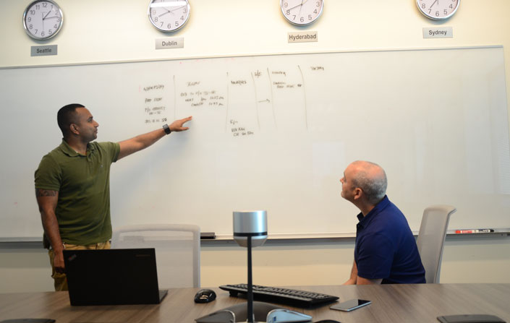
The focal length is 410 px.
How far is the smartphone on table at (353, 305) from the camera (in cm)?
135.8
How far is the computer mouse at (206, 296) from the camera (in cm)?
150.4
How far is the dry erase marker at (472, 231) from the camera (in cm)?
300.0
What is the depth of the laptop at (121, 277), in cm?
141.3
